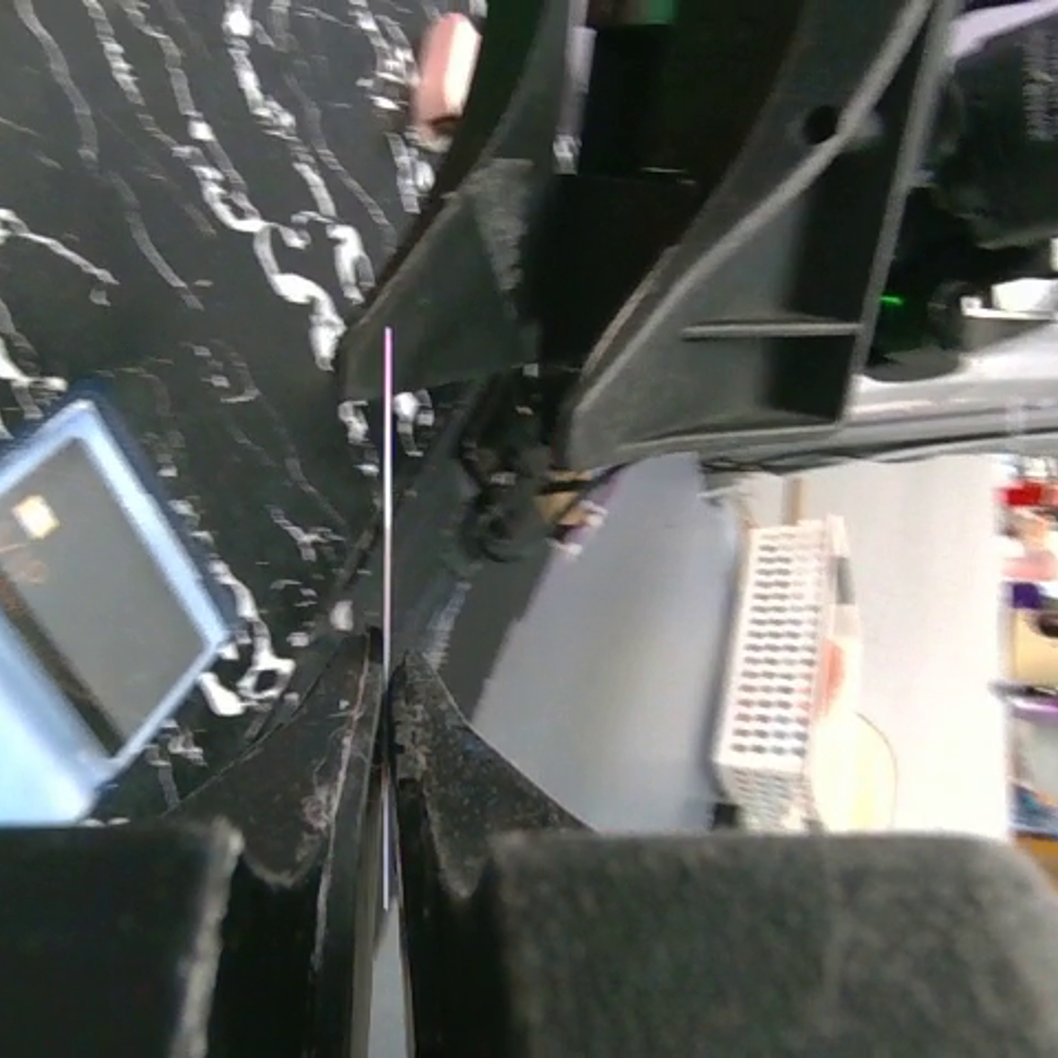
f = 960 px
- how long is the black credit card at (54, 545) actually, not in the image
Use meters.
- Somewhere around 0.083 meters.
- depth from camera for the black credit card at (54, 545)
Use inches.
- It's 10.9 inches away.
